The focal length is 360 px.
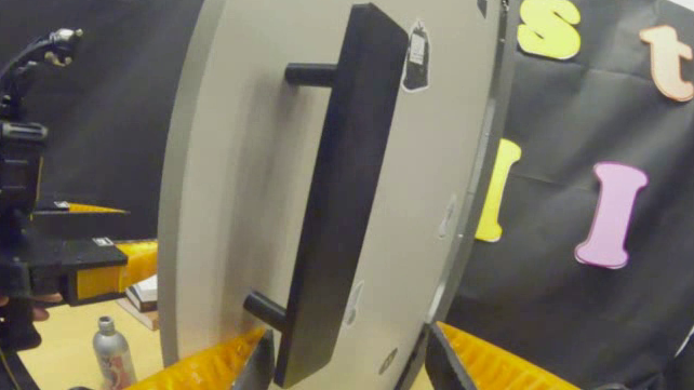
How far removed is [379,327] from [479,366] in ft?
0.680

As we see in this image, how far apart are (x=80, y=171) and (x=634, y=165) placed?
1.452 meters

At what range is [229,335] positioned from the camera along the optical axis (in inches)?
5.07

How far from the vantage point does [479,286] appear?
0.750 metres

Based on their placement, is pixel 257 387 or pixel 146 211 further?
pixel 146 211

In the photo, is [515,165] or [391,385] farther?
[515,165]

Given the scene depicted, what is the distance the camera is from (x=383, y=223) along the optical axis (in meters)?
0.232

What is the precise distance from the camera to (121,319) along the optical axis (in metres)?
0.596

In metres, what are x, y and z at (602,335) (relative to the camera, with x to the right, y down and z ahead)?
(0.642, 0.394, 0.619)

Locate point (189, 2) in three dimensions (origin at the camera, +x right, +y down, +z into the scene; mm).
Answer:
(-481, -677, 830)

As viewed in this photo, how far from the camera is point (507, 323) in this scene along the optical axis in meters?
0.721

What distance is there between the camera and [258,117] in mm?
116

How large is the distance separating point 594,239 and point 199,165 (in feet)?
2.747

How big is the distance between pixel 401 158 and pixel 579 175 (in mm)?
679

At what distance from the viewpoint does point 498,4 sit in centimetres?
35.3

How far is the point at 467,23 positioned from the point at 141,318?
0.821 m

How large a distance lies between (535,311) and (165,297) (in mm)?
833

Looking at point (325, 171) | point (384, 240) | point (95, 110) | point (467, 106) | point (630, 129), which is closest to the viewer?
point (325, 171)

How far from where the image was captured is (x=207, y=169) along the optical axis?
0.103 metres

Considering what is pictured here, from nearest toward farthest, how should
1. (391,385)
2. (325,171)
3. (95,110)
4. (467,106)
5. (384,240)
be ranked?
(325,171), (384,240), (467,106), (391,385), (95,110)

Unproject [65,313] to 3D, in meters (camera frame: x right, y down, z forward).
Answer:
(-0.615, 0.293, 0.524)

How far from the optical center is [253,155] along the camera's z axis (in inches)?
4.66
